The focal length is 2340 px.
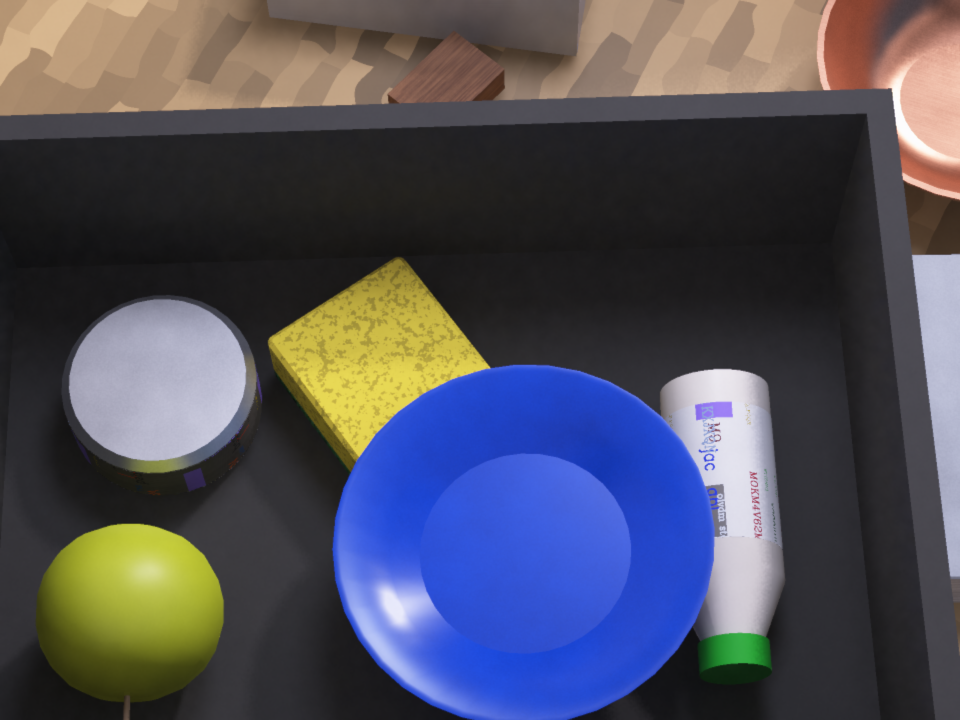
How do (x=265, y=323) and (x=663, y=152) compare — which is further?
(x=265, y=323)

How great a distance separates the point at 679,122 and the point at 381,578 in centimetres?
22.7

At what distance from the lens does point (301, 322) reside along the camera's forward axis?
1.027m

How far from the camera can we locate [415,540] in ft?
3.213

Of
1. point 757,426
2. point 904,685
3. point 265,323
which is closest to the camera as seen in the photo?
point 904,685

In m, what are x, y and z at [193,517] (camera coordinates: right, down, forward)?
(-0.126, 0.069, 1.027)

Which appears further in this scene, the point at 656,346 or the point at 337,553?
the point at 656,346

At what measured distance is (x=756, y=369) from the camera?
1054mm

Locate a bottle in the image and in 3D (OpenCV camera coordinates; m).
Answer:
(741, 515), at (0.109, 0.065, 0.975)

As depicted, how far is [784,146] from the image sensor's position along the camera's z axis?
0.997m

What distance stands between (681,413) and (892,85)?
8.66 inches

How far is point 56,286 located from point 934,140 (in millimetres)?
415

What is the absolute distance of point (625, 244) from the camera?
1076mm

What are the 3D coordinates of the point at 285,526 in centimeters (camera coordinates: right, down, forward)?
(-8.5, 7.3, 102.5)

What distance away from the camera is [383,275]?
103.6cm

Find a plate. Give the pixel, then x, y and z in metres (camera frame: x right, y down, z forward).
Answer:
[523, 544], at (0.018, 0.077, 0.976)

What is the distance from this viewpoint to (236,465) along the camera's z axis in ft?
3.404

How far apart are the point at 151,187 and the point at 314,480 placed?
5.79 inches

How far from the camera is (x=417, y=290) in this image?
40.67 inches
